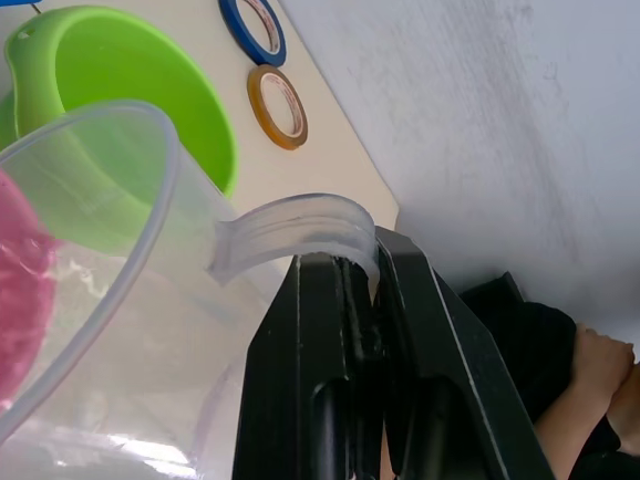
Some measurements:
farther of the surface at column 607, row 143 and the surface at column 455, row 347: surface at column 607, row 143
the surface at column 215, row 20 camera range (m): 0.482
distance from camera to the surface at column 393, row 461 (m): 0.066
